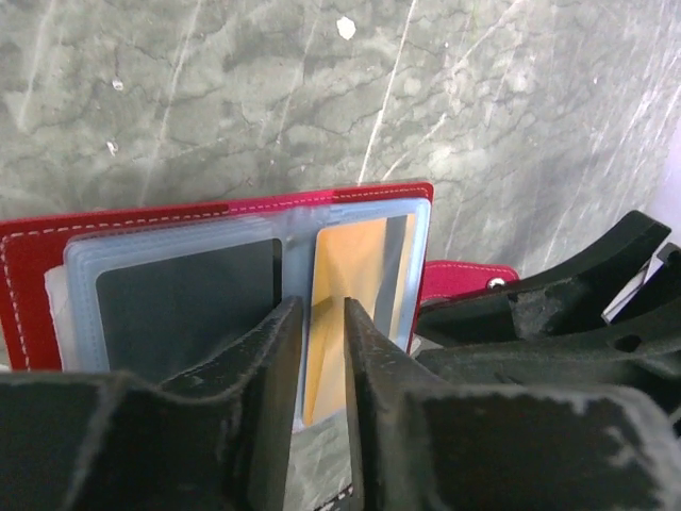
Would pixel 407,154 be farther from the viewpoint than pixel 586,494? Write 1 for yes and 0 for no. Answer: 1
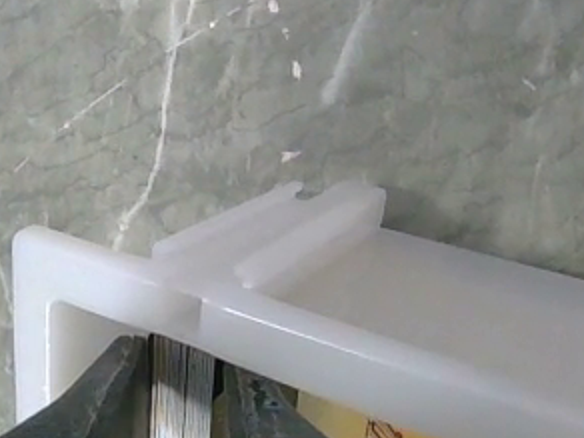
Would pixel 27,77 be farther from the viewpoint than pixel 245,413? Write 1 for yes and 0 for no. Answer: 1
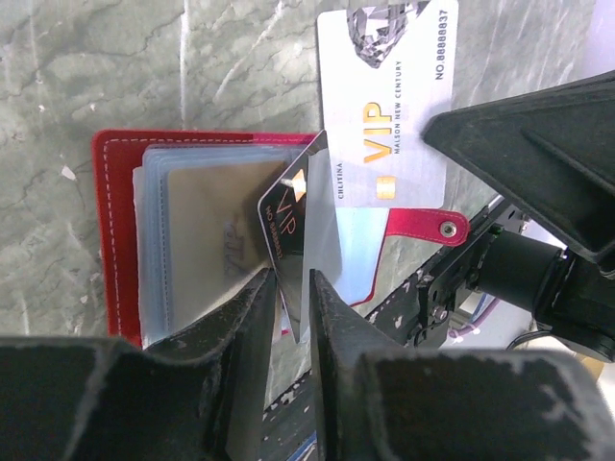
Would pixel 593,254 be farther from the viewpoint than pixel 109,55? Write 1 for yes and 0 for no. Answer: 1
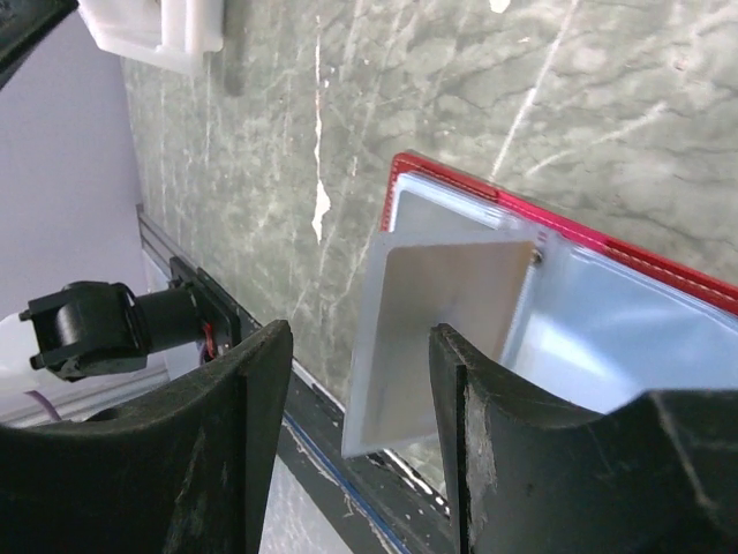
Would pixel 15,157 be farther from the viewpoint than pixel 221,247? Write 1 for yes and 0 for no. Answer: 1
